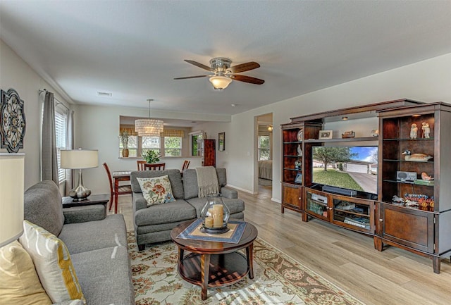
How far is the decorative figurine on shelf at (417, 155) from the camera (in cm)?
292.6
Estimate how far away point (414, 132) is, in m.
2.953
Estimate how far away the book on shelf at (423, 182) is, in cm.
279.4
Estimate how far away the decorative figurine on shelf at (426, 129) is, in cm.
283.8
